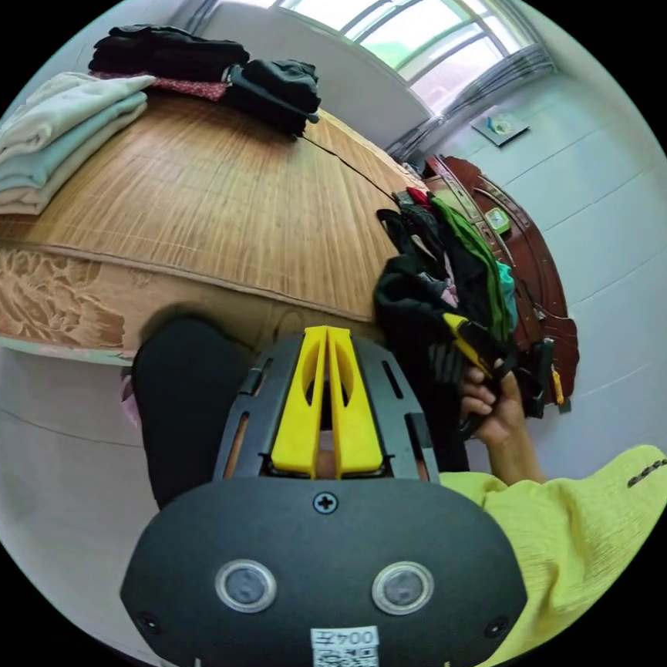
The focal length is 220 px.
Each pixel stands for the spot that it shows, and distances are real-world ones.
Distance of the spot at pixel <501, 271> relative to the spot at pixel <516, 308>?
10.4 in.
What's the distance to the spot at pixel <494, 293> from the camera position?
31.9 in.
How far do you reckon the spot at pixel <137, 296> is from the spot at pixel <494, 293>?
45.6 in.
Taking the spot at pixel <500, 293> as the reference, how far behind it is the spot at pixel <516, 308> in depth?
11.9 in.
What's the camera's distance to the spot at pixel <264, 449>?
2.5 in.
